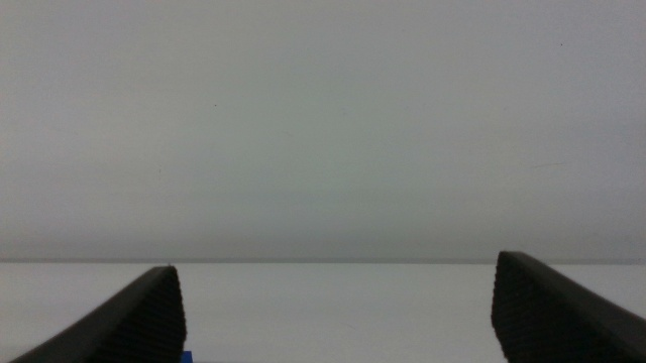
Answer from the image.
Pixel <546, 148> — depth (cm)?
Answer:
About 62.9 centimeters
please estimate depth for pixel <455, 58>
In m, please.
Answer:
About 0.598 meters
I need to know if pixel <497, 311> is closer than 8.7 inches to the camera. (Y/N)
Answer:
Y
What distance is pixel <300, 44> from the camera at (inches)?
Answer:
About 23.5 inches
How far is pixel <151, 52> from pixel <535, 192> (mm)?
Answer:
About 558 millimeters
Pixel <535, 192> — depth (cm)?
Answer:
About 64.6 centimeters
